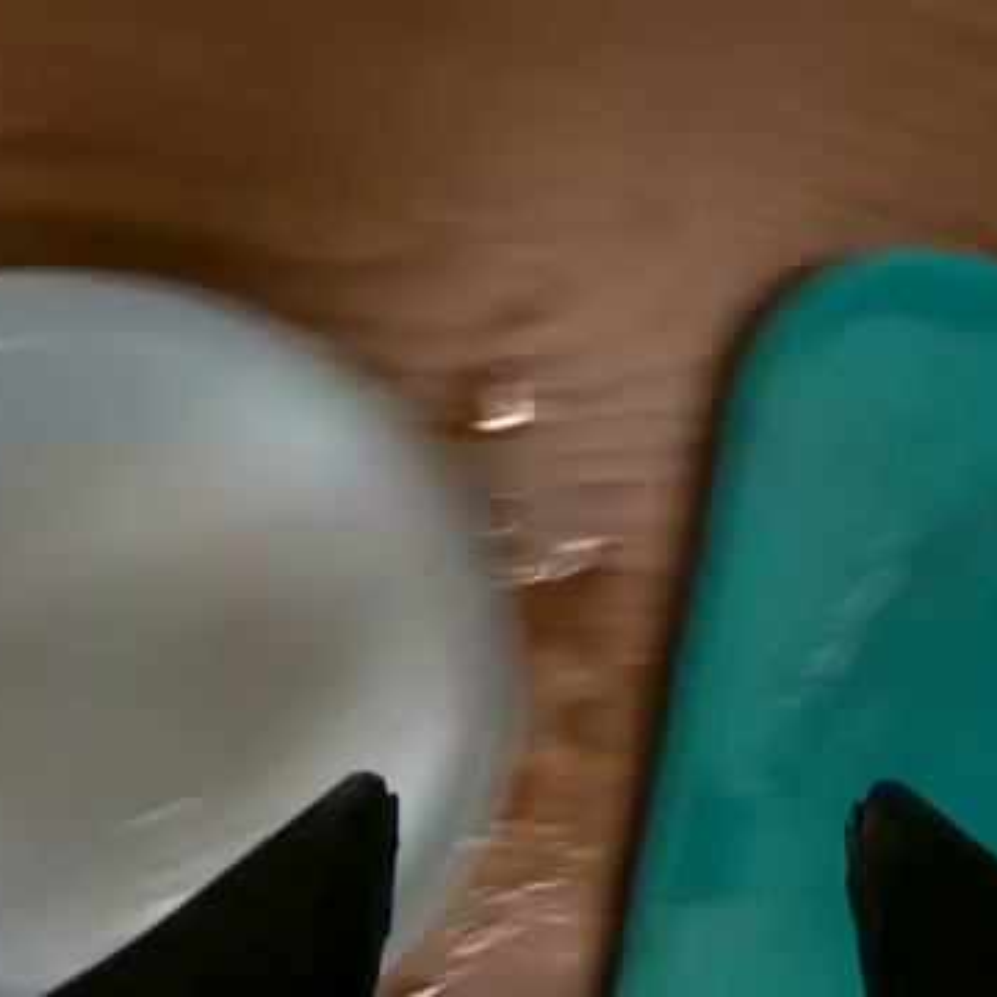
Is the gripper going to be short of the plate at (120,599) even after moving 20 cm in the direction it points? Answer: No
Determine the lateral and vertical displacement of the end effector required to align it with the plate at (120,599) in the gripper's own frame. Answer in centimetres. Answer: Left by 11.9 cm / down by 4.1 cm
